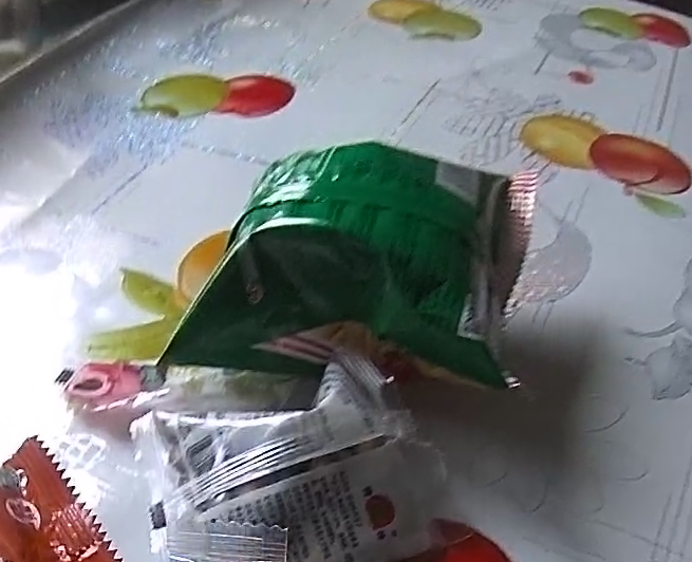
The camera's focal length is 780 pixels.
the point at x=120, y=18 depth	53 cm
the point at x=4, y=69 depth (from camera)	48 cm
3D dist the point at x=671, y=251 to the point at x=33, y=218	32 cm
estimated depth of the point at x=381, y=156	28 cm
